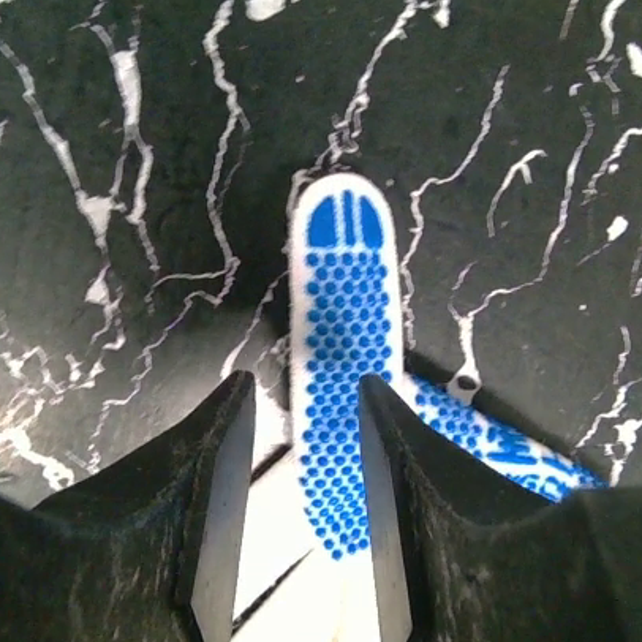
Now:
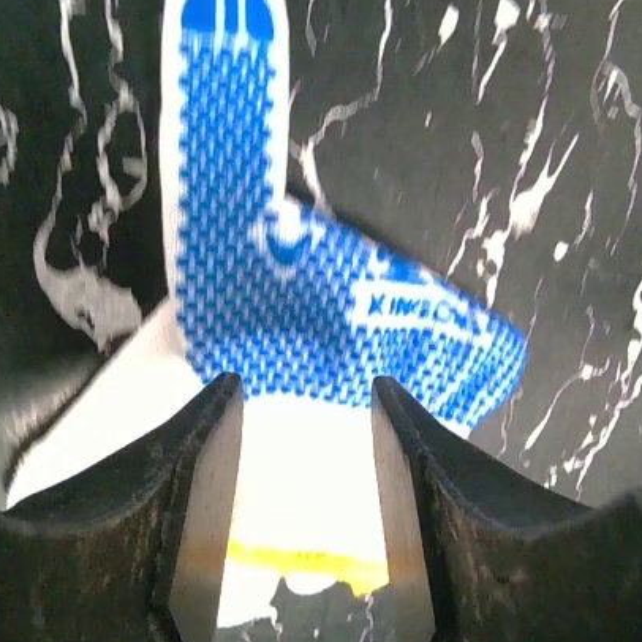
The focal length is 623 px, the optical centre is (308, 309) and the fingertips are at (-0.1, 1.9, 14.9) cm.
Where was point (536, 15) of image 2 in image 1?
out of view
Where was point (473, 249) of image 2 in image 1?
[605, 428]
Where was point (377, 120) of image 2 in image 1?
[535, 302]
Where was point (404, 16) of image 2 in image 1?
[577, 216]
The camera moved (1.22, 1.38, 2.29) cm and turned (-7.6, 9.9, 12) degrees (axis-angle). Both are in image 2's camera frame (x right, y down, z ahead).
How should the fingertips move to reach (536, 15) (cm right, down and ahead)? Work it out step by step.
In image 1: out of view, so can't triangulate
Estimated depth ≈ 18.5 cm
Right of the camera ≈ 6.9 cm
Down from the camera ≈ -8.9 cm
Offset = (right, down, depth) − fingertips = (6.9, -8.9, 18.5) − (-0.1, 1.9, 14.9) = (7.0, -10.8, 3.6) cm
Would closing now pinch that exact spot? no
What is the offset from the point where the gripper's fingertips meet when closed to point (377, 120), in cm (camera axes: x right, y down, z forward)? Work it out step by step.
In image 1: (535, 302)
Lens distortion: small
Without the rotation = (535, 302) rotated by (7.6, -9.9, -12) degrees = (408, 187)
Shift in y = 187 − 120 = 67 px
Pixels from centre = 187 − 309 = -122 px
Depth = (focal length × move down − pixels from centre × move ahead) ÷ shift = (623 × 1.38 − (-122) × 2.29) ÷ 67 = (859.74 − (-279.38)) ÷ 67 = 1139.12 ÷ 67 = 17.0 cm
Right of the camera = (x − centre x) × depth ÷ focal length = (377 − 308) × 17.0 ÷ 623 = 1.9 cm
Down from the camera = (y − centre y) × depth ÷ focal length = (120 − 309) × 17.0 ÷ 623 = -5.2 cm
Offset = (right, down, depth) − fingertips = (1.9, -5.2, 17.0) − (-0.1, 1.9, 14.9) = (2.0, -7.1, 2.1) cm
Would closing now pinch that exact spot? no
